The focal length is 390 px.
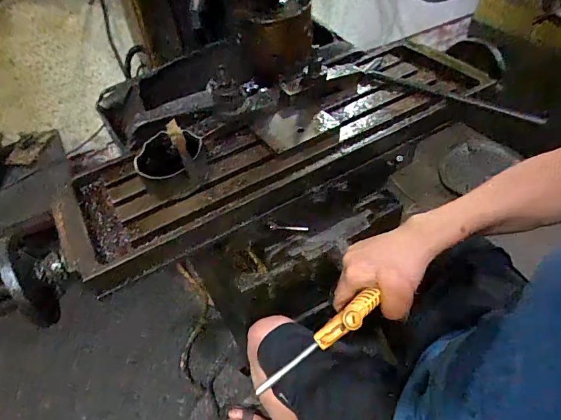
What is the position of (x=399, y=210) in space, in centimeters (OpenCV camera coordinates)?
(26.3, 0.1, 88.8)

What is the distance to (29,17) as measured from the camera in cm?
132.3

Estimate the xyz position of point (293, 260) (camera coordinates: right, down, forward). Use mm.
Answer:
(24, 96, 744)

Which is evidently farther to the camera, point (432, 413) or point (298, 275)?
point (298, 275)

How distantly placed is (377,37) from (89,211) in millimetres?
2234

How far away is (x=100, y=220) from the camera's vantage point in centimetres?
61.9

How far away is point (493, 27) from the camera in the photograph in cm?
177.6

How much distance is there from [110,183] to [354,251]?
1.452ft

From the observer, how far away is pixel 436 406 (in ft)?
1.370

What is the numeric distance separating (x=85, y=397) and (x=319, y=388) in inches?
41.35

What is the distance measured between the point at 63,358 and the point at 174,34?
44.94 inches

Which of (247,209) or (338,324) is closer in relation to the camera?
(338,324)

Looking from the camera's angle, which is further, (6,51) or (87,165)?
(87,165)

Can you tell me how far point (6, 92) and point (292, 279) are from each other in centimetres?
143.6

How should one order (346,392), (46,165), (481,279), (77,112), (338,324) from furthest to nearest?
(77,112), (46,165), (481,279), (346,392), (338,324)

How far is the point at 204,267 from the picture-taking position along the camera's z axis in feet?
4.802

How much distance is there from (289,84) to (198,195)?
286 millimetres

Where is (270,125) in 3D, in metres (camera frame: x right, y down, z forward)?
(-0.019, -0.149, 0.690)

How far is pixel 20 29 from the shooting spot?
4.389ft

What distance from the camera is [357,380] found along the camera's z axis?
592 mm

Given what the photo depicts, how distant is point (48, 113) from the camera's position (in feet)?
5.320

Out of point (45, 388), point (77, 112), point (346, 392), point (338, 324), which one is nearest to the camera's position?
point (338, 324)

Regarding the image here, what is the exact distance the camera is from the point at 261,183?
631mm
